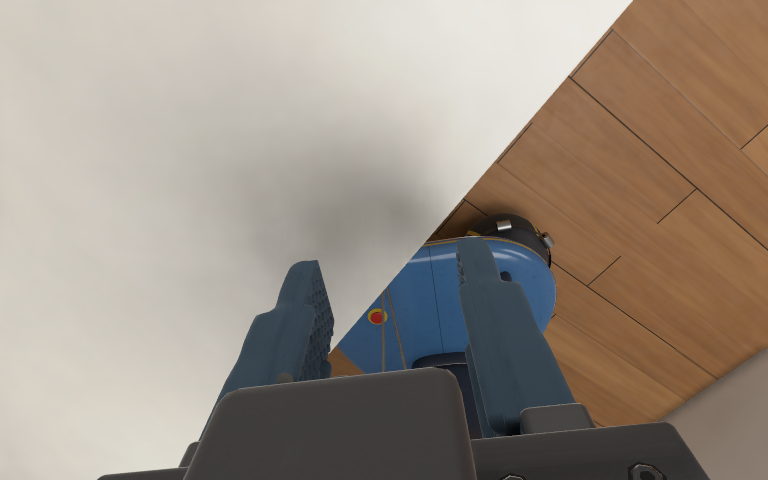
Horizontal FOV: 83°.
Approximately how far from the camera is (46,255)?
19.5 centimetres

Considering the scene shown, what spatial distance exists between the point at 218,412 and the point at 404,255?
0.466 feet

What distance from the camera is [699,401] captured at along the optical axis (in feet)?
4.92

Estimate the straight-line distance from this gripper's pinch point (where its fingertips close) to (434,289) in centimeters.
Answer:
86.9

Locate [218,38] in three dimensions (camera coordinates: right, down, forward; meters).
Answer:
(-0.058, -0.071, 0.153)

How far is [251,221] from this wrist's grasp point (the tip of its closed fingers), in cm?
7.0

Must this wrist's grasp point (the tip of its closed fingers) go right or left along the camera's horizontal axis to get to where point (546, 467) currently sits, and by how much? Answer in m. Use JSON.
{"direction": "right", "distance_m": 0.021}

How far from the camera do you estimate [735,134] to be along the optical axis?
1103 millimetres

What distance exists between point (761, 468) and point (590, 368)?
50.3 cm

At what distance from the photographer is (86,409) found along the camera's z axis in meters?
0.24

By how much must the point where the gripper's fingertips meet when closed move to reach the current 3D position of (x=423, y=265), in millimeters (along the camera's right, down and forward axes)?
(86, 42, 826)

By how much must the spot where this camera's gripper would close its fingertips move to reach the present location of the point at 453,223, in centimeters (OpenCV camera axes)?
(19.4, -6.2, 107.5)

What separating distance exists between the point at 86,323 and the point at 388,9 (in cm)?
20.0

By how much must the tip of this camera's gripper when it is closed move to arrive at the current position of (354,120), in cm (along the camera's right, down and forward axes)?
(-1.4, -6.1, 0.7)

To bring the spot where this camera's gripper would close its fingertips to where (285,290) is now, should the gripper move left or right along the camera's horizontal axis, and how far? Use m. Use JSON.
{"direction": "left", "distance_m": 0.034}

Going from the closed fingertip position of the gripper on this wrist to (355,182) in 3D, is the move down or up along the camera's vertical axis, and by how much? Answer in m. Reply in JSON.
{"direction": "up", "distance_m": 0.039}

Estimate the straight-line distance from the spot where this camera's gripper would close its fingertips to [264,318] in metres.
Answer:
0.05

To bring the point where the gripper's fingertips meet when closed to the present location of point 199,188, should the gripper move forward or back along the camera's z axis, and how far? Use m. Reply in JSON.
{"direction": "forward", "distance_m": 0.021}

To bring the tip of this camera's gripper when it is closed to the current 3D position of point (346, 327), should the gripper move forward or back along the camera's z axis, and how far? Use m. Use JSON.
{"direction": "forward", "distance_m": 0.053}

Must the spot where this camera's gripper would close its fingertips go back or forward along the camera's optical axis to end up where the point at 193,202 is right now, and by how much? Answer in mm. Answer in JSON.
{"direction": "forward", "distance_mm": 24}
